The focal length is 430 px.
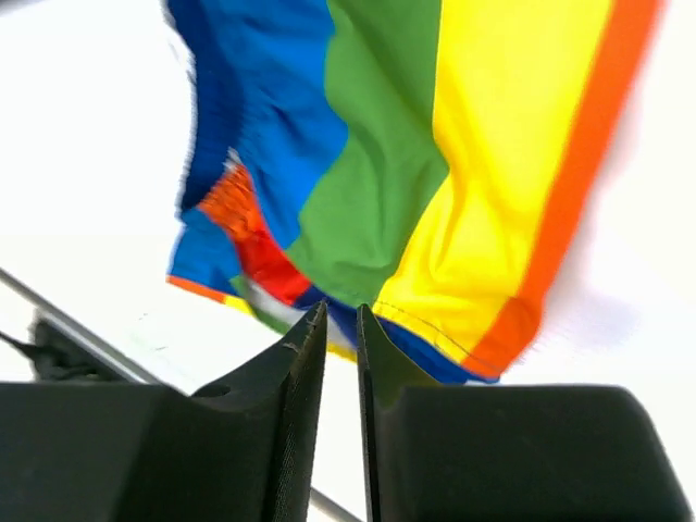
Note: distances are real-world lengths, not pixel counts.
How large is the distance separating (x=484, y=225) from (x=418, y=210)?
0.03m

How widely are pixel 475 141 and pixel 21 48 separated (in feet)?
1.30

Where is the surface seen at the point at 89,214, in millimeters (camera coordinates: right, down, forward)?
(-243, -39, 383)

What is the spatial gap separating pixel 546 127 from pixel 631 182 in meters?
0.07

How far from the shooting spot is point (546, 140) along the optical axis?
18.9 cm

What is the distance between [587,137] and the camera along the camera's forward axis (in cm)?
19.0

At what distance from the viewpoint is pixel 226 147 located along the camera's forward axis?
269 millimetres

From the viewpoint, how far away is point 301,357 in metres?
0.10

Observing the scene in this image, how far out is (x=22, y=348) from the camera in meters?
0.46

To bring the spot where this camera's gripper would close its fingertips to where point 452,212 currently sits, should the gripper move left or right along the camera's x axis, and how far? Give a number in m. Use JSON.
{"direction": "right", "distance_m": 0.053}

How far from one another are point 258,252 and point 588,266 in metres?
0.20

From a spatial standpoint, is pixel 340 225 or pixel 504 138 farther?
pixel 340 225

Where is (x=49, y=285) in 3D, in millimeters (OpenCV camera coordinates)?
(-318, 28, 436)

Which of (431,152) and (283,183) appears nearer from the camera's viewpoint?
(431,152)

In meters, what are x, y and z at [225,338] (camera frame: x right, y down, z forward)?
(-0.112, 0.068, 0.360)

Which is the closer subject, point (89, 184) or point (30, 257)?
point (89, 184)

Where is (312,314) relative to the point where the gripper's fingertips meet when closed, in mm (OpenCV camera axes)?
(-8, -1, -14)

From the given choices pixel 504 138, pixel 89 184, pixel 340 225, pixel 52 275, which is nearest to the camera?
pixel 504 138

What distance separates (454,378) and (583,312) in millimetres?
84

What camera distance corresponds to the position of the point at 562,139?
0.19 m

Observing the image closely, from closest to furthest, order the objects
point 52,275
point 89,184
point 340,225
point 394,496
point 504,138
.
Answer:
point 394,496, point 504,138, point 340,225, point 89,184, point 52,275

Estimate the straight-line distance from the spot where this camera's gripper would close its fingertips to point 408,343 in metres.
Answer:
0.11

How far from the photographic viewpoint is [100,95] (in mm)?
340

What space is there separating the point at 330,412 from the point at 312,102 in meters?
0.24

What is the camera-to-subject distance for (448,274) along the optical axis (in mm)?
227

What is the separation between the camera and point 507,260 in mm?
202

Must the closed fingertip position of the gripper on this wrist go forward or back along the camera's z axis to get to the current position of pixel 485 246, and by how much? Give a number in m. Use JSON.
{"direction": "forward", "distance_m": 0.058}
